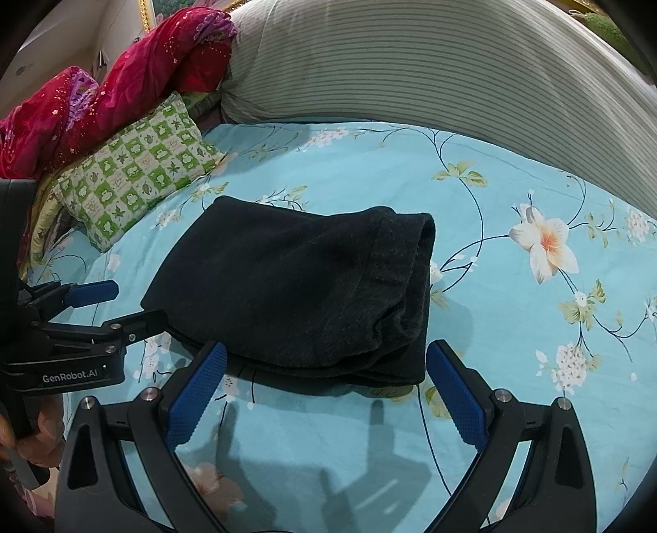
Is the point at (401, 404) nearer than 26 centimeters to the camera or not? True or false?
true
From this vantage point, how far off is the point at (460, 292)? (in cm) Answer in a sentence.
The point at (460, 292) lies at roughly 20.9 centimeters from the camera.
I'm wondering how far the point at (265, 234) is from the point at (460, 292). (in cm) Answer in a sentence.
A straight line from the point at (460, 292) to the point at (265, 234) would be 18.3 centimeters long.
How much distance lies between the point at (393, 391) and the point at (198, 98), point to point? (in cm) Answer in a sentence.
Taking depth into account, the point at (393, 391) and the point at (198, 98) are 69.8 centimeters apart.
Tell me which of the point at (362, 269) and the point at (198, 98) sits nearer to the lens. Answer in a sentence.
Comparing how far the point at (362, 269) and the point at (198, 98) are from the camera, the nearer is the point at (362, 269).
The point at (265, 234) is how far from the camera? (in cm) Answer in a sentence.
Along the camera's viewing axis, the point at (265, 234) is 21.1 centimeters out.
